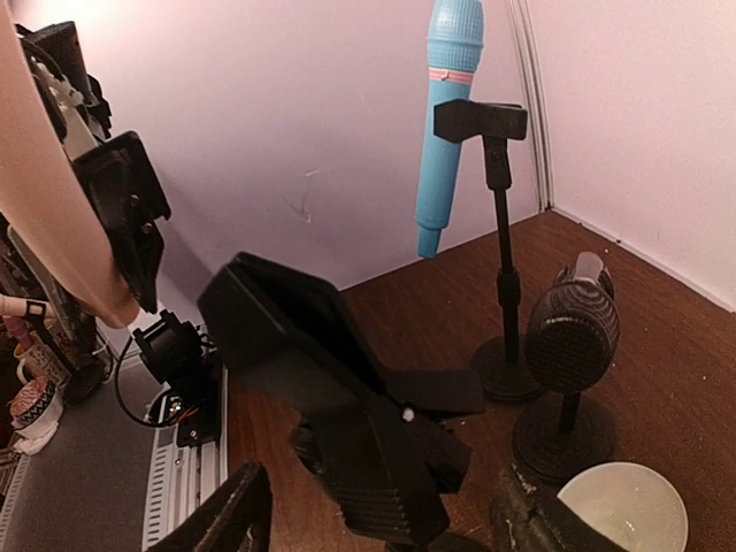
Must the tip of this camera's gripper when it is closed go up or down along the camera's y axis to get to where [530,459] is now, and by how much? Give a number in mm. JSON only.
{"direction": "down", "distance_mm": 128}

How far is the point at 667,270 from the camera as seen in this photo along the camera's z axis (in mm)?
523

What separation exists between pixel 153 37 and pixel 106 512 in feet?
2.364

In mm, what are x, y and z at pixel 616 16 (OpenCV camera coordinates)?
(376, -396, 430)

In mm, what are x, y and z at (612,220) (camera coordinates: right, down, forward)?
(449, -100, 637)

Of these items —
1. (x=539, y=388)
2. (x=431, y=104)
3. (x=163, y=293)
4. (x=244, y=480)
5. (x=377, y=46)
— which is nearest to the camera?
(x=244, y=480)

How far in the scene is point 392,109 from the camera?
2.155ft

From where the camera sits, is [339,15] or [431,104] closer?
[431,104]

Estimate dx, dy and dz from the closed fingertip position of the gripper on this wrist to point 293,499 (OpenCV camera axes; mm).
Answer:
(-89, 194, 281)

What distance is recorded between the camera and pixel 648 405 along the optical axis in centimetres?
34.3

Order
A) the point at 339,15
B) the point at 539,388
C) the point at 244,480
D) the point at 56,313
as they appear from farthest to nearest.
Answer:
the point at 339,15 > the point at 539,388 > the point at 56,313 > the point at 244,480

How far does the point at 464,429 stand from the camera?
1.317 ft

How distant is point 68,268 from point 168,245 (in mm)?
589

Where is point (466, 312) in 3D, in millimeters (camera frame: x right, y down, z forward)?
(140, 59, 576)

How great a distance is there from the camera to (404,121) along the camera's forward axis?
671mm

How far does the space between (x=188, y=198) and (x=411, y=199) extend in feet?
1.357

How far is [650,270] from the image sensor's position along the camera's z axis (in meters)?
0.518

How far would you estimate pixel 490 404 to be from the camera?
1.382 ft

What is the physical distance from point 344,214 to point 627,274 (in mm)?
506

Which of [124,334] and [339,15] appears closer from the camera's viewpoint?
[339,15]

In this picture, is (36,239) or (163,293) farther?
(163,293)

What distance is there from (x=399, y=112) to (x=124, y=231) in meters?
0.598

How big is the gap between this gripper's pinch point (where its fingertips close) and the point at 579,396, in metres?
0.282

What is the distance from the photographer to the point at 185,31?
500mm

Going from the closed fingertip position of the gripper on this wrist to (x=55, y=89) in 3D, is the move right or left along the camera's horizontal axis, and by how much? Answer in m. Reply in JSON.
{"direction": "left", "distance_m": 0.159}

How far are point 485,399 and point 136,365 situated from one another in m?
0.654

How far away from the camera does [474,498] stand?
12.92 inches
